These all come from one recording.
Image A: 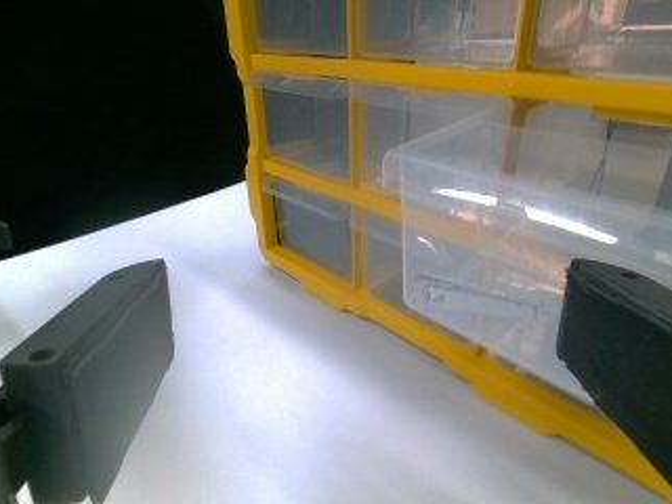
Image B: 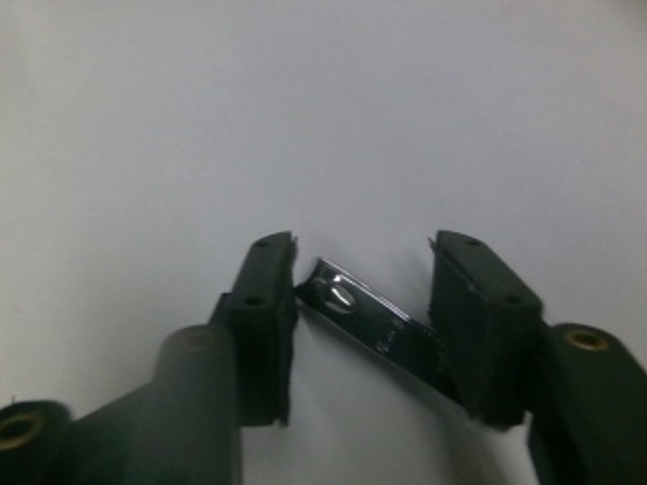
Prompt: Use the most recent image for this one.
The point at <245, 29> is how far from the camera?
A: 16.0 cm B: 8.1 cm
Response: A

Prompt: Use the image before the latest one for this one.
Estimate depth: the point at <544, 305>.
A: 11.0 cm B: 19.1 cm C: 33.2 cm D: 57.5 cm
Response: B

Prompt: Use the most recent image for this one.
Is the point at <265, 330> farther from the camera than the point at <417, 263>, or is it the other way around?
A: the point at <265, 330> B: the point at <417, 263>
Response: B

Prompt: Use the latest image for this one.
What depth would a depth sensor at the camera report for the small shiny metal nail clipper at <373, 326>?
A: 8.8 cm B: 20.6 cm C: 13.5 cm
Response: A

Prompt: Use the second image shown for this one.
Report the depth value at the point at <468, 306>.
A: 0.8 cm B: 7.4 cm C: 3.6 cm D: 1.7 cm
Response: B

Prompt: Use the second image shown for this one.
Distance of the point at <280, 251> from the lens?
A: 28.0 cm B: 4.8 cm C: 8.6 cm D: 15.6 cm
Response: C

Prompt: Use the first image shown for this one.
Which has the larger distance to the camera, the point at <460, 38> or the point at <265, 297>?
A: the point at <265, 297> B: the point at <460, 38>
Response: A

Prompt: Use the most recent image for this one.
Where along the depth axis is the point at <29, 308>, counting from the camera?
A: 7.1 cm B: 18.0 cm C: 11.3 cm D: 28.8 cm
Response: C

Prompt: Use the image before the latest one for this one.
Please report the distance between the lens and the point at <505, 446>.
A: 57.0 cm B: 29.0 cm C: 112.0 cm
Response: B

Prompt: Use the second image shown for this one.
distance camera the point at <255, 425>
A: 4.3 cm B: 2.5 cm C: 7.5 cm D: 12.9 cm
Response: C

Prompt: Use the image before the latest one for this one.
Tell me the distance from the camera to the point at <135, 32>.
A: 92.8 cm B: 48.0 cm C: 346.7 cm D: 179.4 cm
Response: A

